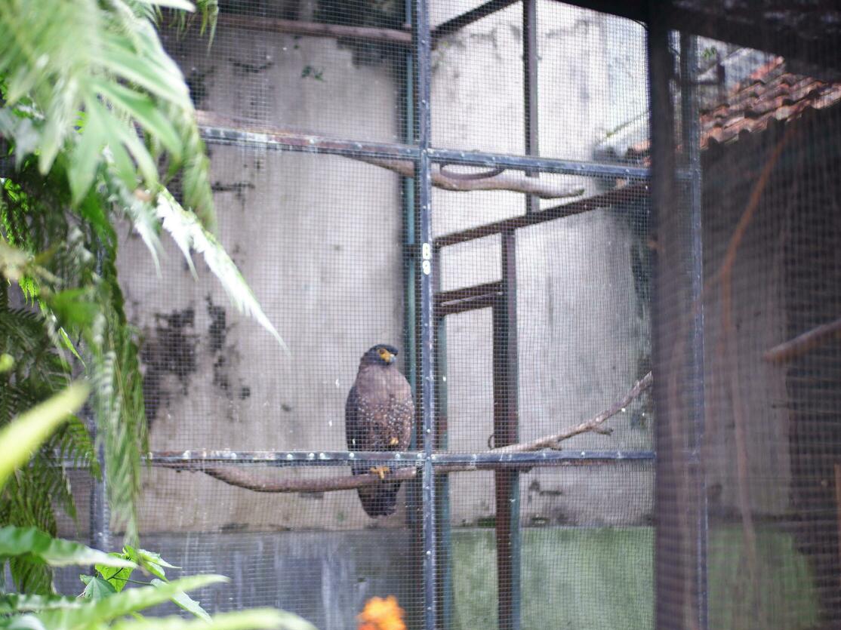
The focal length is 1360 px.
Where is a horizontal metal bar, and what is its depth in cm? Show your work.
Pixel: (402, 457)
Opposite edges: (145, 457), (654, 457)
Size in pixels = 654 − 145 = 509 px
Physical size ≈ 156.2 cm
Distance = focal length × physical size ÷ size in pixels = 1360 × 156.2 ÷ 509 = 417.4 cm
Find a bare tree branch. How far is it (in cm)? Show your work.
Pixel: (402, 471)
Opposite edges: (154, 463), (651, 381)
Size in pixels = √((651 − 154)² + (463 − 381)²) = 504 px
Physical size ≈ 171.8 cm
Distance = focal length × physical size ÷ size in pixels = 1360 × 171.8 ÷ 504 = 463.6 cm
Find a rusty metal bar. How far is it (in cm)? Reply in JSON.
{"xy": [506, 473], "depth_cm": 503.4}
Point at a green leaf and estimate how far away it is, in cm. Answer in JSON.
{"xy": [28, 544], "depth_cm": 231.3}
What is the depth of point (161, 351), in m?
5.41
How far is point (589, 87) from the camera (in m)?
5.23
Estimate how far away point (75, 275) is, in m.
2.49
